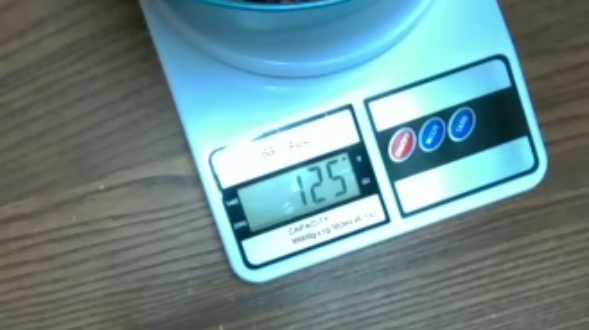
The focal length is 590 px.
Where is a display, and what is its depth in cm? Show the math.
Pixel: (316, 185)
Edges: (245, 211), (352, 173)
Size in the image = √((352 - 245)² + (211 - 173)²) = 114 px
Real size ≈ 5.1 cm
Distance from the camera = focal length · real size / size in the image = 590 · 5.1 / 114 = 26.4 cm
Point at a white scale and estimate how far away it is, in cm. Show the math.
Pixel: (367, 149)
Edges: (186, 139), (508, 29)
Size in the image = √((508 - 186)² + (139 - 29)²) = 340 px
Real size ≈ 15.2 cm
Distance from the camera = focal length · real size / size in the image = 590 · 15.2 / 340 = 26.4 cm
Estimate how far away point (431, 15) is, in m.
0.260
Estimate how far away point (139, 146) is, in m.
0.280
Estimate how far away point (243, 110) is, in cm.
25.8
